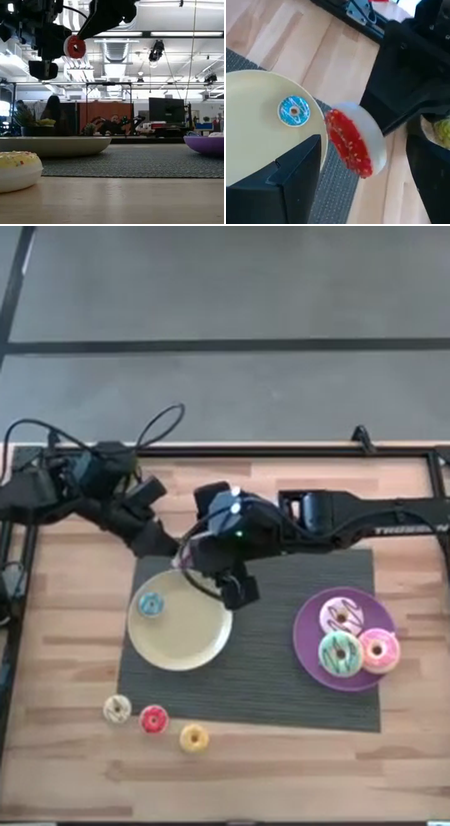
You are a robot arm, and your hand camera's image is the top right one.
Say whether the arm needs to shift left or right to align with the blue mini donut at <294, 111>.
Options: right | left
left
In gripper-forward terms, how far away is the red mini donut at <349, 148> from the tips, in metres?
0.012 metres
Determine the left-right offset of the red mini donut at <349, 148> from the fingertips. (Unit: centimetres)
left: 1.1 centimetres
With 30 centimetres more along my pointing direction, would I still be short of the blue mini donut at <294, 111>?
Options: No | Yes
No
